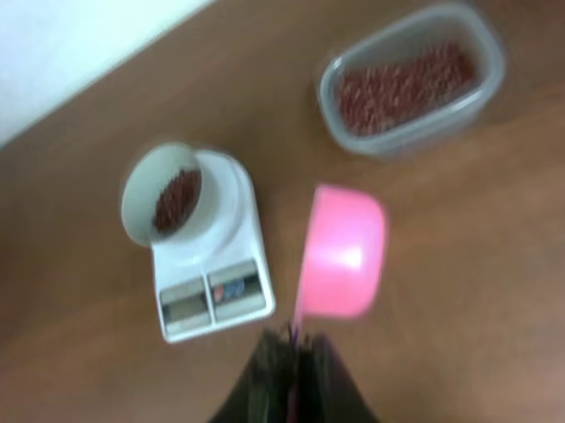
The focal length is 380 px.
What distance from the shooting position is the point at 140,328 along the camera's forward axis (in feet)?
1.640

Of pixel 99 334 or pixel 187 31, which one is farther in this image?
pixel 187 31

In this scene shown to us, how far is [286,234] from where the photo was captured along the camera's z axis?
0.429m

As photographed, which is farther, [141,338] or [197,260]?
[141,338]

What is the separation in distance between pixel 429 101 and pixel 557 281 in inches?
7.37

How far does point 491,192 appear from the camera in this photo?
33.7 cm

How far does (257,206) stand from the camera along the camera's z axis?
0.456 meters

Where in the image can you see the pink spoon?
[340, 249]

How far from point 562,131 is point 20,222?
0.810m

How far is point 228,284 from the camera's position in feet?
1.399

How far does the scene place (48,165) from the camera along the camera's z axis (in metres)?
0.702

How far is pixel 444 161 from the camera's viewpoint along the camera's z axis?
0.365 m

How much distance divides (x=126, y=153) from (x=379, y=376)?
0.485m

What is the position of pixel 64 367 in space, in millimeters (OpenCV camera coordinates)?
(-306, 220, 550)

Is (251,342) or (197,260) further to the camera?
(197,260)

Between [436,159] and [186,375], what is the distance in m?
0.365

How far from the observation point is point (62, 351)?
0.560m

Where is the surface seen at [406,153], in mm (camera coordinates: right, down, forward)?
(128, -60, 385)
